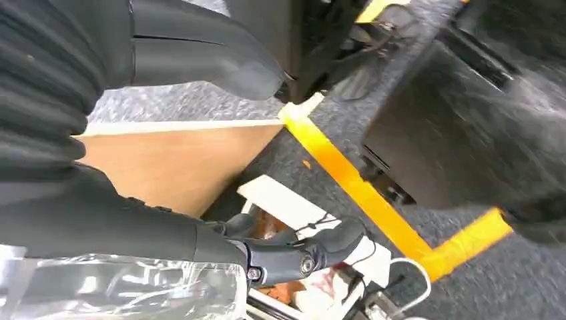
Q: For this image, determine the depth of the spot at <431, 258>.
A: The spot at <431, 258> sits 52.8 cm from the camera.
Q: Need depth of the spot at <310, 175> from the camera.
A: The spot at <310, 175> is at a depth of 60.3 cm.
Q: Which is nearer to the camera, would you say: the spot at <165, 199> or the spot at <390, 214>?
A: Out of the spot at <165, 199> and the spot at <390, 214>, closest to the camera is the spot at <165, 199>.
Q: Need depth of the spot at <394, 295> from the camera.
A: The spot at <394, 295> has a depth from the camera of 55.2 cm.
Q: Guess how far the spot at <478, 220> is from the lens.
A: The depth of the spot at <478, 220> is 49.9 cm.
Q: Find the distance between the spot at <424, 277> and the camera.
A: The z-distance from the camera to the spot at <424, 277> is 53.3 cm.
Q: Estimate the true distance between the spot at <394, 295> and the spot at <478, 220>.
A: The vector from the spot at <394, 295> to the spot at <478, 220> has a length of 20.7 cm.
